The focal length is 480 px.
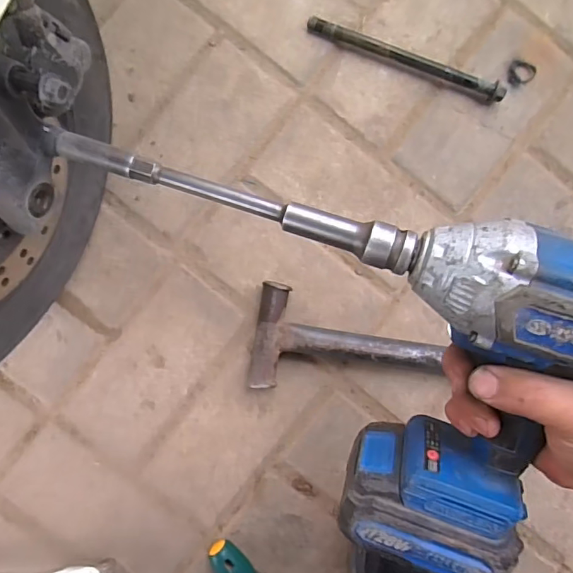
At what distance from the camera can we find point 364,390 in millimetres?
470

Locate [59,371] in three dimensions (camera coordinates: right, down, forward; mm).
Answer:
(-222, 83, 464)

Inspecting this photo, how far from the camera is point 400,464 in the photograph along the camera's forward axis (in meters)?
0.317

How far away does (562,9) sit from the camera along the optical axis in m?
0.467

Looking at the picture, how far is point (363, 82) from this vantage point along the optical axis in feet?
1.530

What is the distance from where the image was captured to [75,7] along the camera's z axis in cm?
31.6

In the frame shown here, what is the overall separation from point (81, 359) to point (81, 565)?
0.194 meters

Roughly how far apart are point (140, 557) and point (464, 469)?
336 mm

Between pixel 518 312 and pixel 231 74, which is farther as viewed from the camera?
pixel 231 74

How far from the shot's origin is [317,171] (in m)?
0.467

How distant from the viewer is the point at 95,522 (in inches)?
18.13

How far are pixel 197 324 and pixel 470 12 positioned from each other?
0.404m

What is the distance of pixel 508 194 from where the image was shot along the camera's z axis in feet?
1.552

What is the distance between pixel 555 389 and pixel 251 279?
0.955 ft

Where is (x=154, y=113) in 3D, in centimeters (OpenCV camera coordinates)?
(-12.8, -16.8, 46.2)

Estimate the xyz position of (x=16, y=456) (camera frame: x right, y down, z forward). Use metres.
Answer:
(-0.264, 0.166, 0.464)

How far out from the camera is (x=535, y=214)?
1.562ft

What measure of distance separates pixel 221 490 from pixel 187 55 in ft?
1.400

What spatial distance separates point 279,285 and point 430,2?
0.312 metres

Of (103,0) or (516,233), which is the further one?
(103,0)
